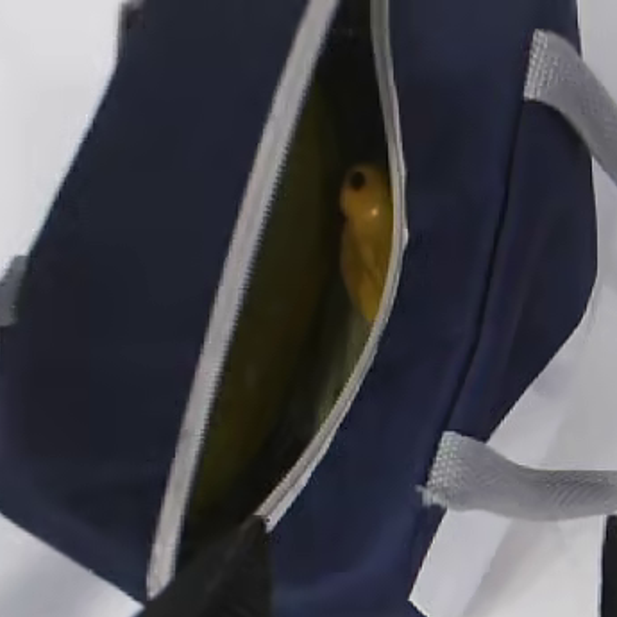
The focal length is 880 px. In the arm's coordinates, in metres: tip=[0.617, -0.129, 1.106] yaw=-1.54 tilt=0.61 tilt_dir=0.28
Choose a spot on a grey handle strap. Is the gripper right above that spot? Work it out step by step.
Grey handle strap: pixel (471, 474)
Going straight down, the gripper lands at: (526, 548)
Gap right in the picture ~ -0.004 m
Gap up in the picture ~ 0.022 m
Picture right, in the arm's axes = (cos(yaw), sin(yaw)) = (cos(-1.54), sin(-1.54)) = (0.031, -1.000)
Picture up, in the arm's axes = (-sin(yaw), cos(yaw)) = (1.000, 0.031)
Move = gap right * picture right + gap up * picture up = -0.004 * (0.031, -1.000) + 0.022 * (1.000, 0.031) = (0.022, 0.005) m
Target = tip + move = (0.617, -0.129) + (0.022, 0.005) = (0.639, -0.124) m
Length of the move = sqrt(0.022**2 + 0.005**2) = 0.023 m
Lined up (within 0.02 m)? 0.023 >= 0.02, so no
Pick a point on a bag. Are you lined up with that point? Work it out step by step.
Bag: pixel (169, 403)
Going straight down, the gripper lands at: (526, 548)
Gap right in the picture ~ -0.083 m
Gap up in the picture ~ 0.043 m
Picture right, in the arm's axes = (cos(yaw), sin(yaw)) = (cos(-1.54), sin(-1.54)) = (0.031, -1.000)
Picture up, in the arm's axes = (-sin(yaw), cos(yaw)) = (1.000, 0.031)
Move = gap right * picture right + gap up * picture up = -0.083 * (0.031, -1.000) + 0.043 * (1.000, 0.031) = (0.040, 0.084) m
Target = tip + move = (0.617, -0.129) + (0.040, 0.084) = (0.657, -0.045) m
Length of the move = sqrt(0.040**2 + 0.084**2) = 0.093 m
Lined up (within 0.02 m)? 0.093 >= 0.02, so no
